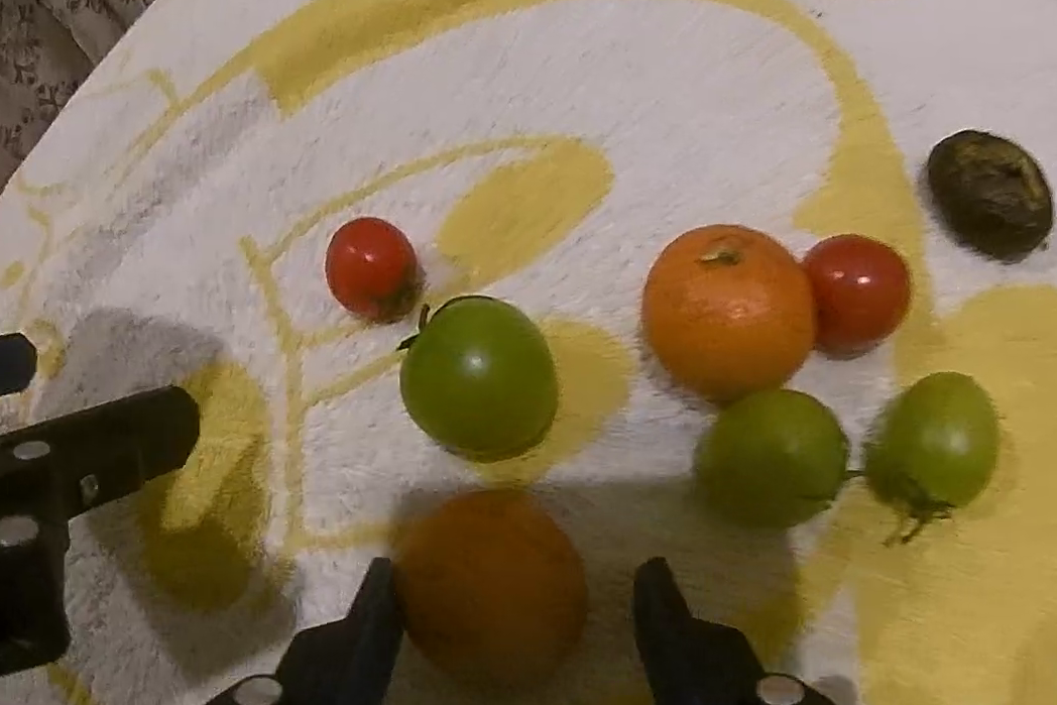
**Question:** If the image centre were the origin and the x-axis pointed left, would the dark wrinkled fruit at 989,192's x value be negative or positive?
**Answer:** Negative.

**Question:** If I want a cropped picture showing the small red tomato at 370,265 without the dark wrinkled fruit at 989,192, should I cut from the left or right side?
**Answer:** Right.

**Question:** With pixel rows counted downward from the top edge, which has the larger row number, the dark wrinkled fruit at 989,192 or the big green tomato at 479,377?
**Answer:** The big green tomato.

